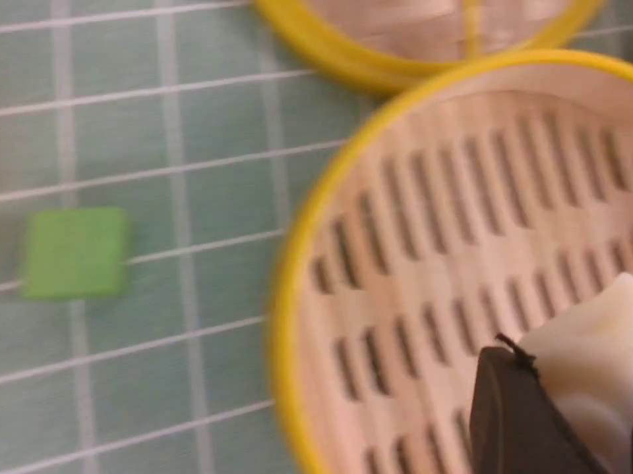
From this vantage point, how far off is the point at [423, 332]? roughly 27.0 cm
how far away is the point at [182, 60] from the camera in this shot roughly 29.7 cm
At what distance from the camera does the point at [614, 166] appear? roughly 29.7 cm
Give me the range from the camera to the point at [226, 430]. roughly 27.6 cm
